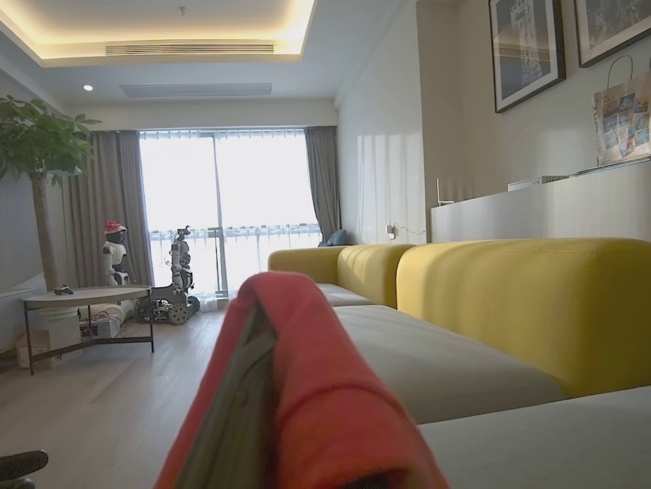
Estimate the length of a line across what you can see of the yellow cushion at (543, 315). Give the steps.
Physical size: about 35.4 cm
Edges: (542, 240), (544, 371)
Apparent size = sqrt((544 - 542)^2 + (371 - 240)^2) = 131 px
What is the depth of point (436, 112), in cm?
219.2
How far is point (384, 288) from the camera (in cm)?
197.9
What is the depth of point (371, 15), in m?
2.683
